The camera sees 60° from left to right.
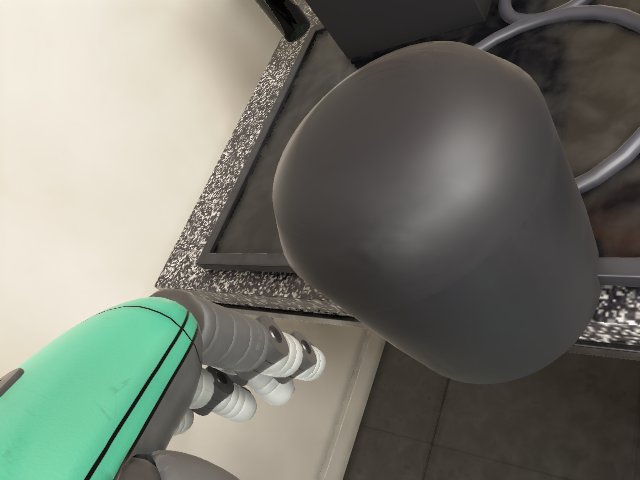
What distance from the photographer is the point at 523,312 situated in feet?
1.237

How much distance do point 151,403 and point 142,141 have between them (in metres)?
1.054

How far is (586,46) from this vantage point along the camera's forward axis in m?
0.578

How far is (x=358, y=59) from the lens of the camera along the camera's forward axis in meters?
0.825

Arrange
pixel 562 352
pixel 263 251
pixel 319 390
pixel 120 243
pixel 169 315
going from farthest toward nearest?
pixel 319 390 > pixel 120 243 > pixel 263 251 > pixel 562 352 > pixel 169 315

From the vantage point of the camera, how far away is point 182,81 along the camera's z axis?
1.154m

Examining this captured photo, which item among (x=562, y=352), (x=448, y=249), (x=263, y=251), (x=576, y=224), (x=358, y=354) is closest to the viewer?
(x=448, y=249)

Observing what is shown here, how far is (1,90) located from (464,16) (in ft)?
2.360

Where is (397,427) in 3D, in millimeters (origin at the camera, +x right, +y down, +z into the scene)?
(208, 503, 1497)

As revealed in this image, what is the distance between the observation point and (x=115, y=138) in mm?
1041

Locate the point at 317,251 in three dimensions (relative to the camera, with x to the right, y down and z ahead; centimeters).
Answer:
(-0.2, 0.7, 35.4)

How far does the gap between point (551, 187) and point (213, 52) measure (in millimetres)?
1024

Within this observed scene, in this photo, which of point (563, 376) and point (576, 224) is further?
point (563, 376)

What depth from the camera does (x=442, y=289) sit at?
1.102 ft

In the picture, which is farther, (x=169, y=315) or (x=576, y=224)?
(x=576, y=224)

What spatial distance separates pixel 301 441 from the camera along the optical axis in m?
1.415

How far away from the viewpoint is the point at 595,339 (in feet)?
1.530

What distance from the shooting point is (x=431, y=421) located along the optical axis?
1450mm

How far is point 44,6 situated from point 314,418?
1097 mm

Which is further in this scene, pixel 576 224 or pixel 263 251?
pixel 263 251

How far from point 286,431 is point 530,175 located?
118.8 cm

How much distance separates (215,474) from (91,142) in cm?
101.4

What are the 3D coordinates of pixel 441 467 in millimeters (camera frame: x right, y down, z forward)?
(298, 559, 1371)
